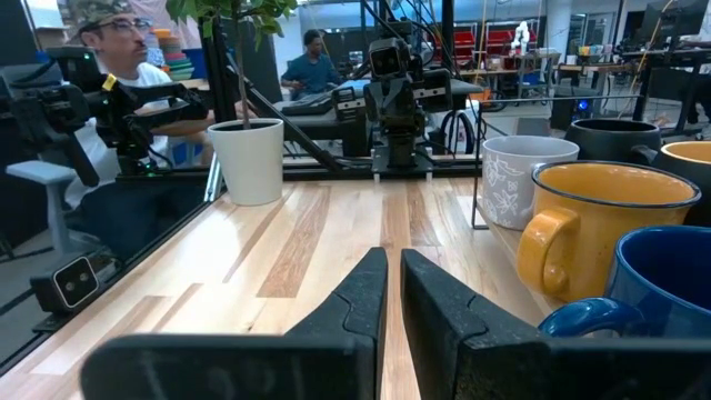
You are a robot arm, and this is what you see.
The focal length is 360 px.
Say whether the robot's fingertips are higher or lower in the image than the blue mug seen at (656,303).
higher
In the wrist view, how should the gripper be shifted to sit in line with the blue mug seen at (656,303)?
right: 13.8 cm and down: 5.5 cm
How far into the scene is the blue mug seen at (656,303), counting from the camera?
17.9 cm
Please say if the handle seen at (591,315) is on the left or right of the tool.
right
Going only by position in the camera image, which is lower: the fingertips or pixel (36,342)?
pixel (36,342)
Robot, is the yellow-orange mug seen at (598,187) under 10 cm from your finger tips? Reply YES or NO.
NO
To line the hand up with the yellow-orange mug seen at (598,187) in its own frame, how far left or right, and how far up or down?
right: 20.3 cm and down: 4.5 cm
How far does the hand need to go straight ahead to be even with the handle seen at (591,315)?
5.7 cm
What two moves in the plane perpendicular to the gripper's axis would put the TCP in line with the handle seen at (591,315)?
right: 10.9 cm and down: 6.4 cm
